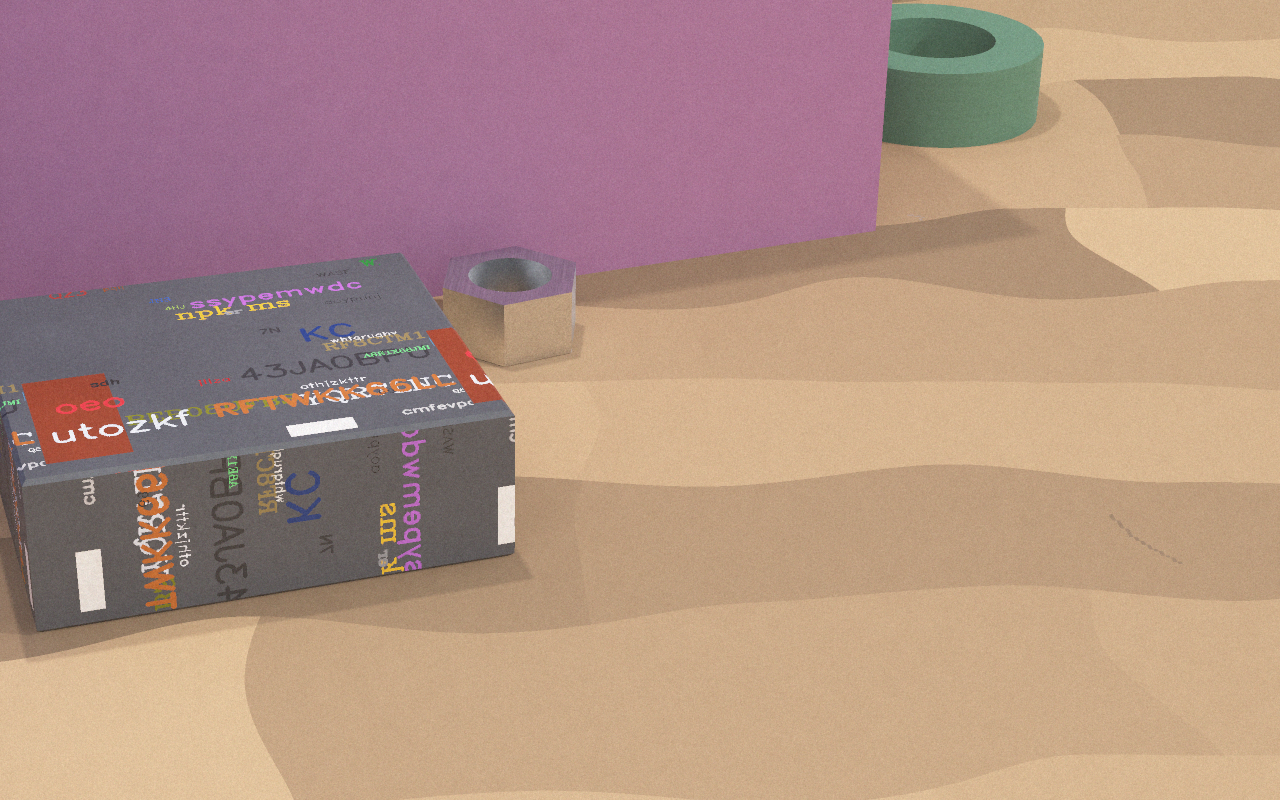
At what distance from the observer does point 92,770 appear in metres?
0.354

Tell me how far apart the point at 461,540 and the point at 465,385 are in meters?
0.026

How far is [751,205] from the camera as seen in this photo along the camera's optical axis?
528 mm

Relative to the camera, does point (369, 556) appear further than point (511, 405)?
No

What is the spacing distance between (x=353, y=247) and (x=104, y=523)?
0.414 feet

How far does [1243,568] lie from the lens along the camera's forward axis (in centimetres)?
41.4

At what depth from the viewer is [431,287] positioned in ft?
1.658

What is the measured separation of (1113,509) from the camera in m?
0.432

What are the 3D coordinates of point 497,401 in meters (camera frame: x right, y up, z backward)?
(-0.024, 0.000, -0.402)

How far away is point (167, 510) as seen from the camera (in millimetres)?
385

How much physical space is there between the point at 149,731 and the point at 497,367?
0.443 feet

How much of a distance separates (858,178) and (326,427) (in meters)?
0.183

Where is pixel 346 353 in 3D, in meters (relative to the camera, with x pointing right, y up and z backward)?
(-0.051, 0.008, -0.417)

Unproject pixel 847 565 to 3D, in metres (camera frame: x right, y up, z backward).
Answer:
(0.035, -0.028, -0.412)

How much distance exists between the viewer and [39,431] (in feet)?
1.276

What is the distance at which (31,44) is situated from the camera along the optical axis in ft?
1.476

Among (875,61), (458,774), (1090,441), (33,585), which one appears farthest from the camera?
(875,61)

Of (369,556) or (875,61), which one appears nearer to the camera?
(369,556)

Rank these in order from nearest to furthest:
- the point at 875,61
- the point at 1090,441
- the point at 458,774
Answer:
the point at 458,774 < the point at 1090,441 < the point at 875,61

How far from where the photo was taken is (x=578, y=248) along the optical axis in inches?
20.30

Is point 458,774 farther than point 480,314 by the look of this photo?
No

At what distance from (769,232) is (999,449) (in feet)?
0.334
